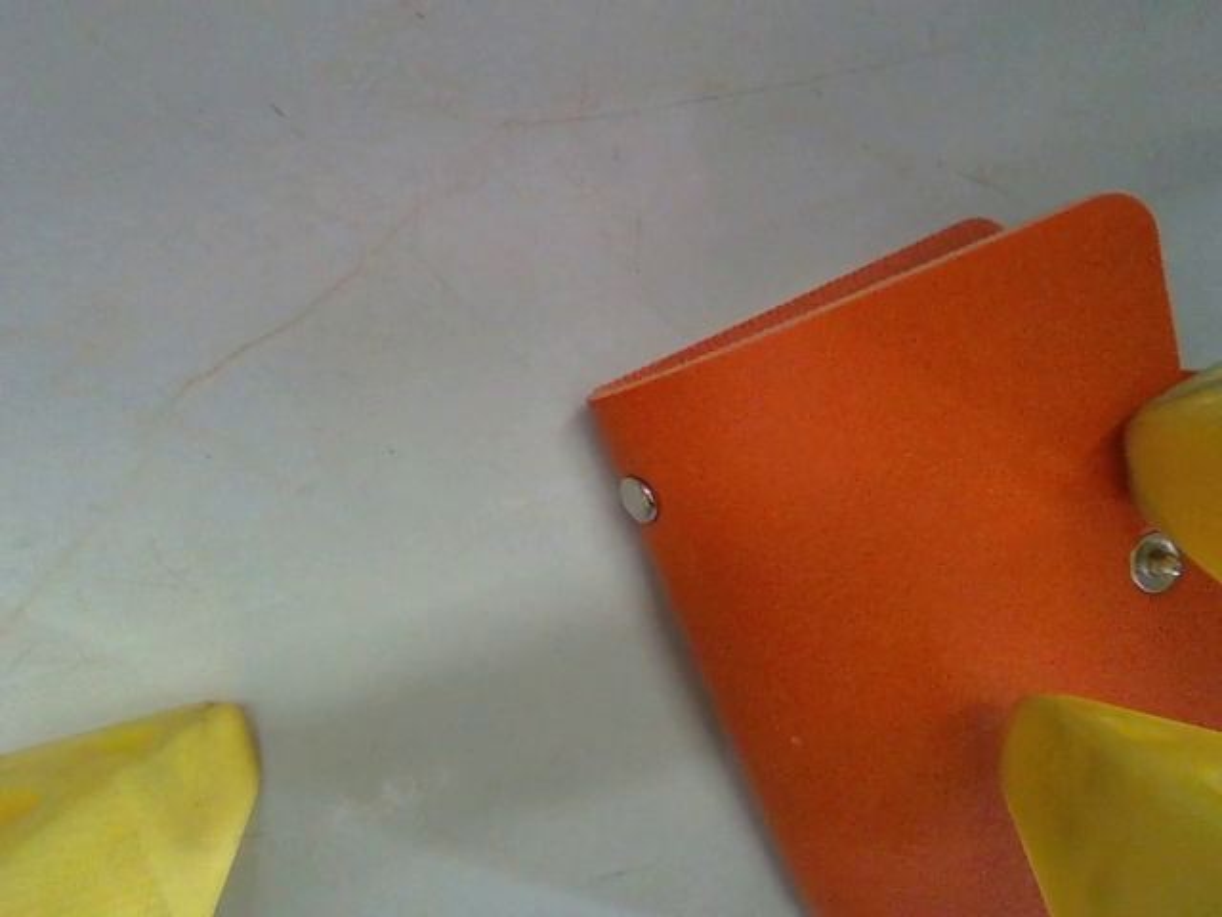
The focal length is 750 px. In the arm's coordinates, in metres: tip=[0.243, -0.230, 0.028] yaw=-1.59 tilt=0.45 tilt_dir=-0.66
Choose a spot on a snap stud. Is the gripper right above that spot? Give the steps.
Snap stud: pixel (638, 501)
Spot straight below the gripper: (599, 697)
Error right in the image ~ 0.003 m
Error up in the image ~ 0.029 m
Image right, in the arm's axes = (cos(yaw), sin(yaw)) = (cos(-1.59), sin(-1.59)) = (-0.019, -1.000)
Image up, in the arm's axes = (-sin(yaw), cos(yaw)) = (1.000, -0.019)
Move = error right * image right + error up * image up = 0.003 * (-0.019, -1.000) + 0.029 * (1.000, -0.019) = (0.029, -0.004) m
New position = tip + move = (0.243, -0.230) + (0.029, -0.004) = (0.272, -0.234) m
Distance to move = sqrt(0.029**2 + (-0.004)**2) = 0.029 m
Lined up (within 0.02 m)? 0.029 >= 0.02, so no
